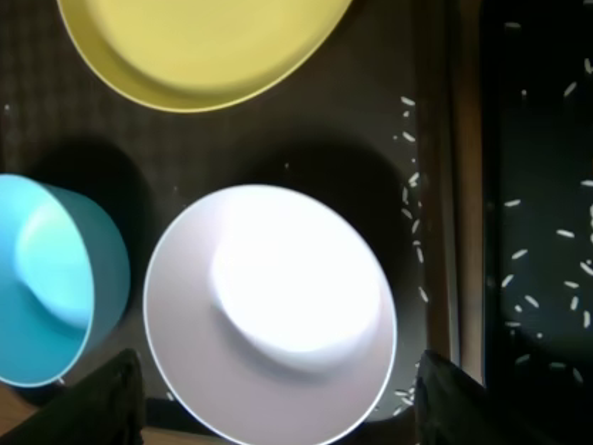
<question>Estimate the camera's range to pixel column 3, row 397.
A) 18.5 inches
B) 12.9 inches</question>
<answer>B</answer>
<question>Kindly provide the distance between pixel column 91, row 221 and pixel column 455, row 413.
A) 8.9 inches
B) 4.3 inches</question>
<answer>A</answer>
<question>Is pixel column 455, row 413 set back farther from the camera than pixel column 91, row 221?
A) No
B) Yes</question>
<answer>A</answer>
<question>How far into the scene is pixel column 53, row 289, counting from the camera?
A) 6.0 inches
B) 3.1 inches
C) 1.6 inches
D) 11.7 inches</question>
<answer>D</answer>
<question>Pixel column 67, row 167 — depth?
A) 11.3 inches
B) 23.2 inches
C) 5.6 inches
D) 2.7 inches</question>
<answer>A</answer>
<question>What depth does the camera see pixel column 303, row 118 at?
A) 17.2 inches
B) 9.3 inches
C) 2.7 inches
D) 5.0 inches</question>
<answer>B</answer>
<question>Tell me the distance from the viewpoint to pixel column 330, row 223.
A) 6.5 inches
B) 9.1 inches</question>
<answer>B</answer>
